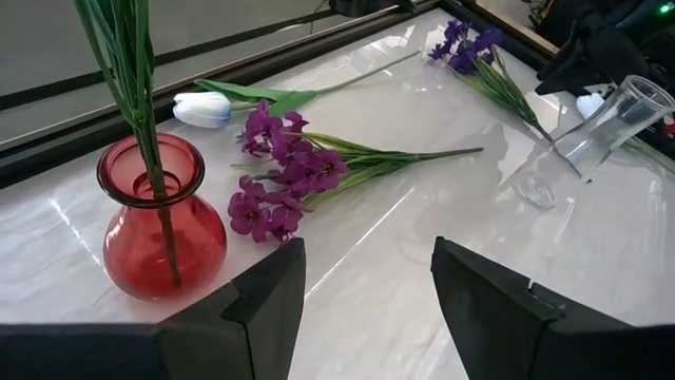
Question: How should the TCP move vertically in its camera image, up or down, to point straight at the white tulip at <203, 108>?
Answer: Up.

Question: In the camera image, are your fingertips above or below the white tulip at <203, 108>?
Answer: Below.

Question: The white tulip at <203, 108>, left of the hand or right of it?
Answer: Left.

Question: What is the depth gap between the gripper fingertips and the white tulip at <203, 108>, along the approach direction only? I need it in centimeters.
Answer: 19.7 cm.

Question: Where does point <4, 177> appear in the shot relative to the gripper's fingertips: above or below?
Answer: Above.

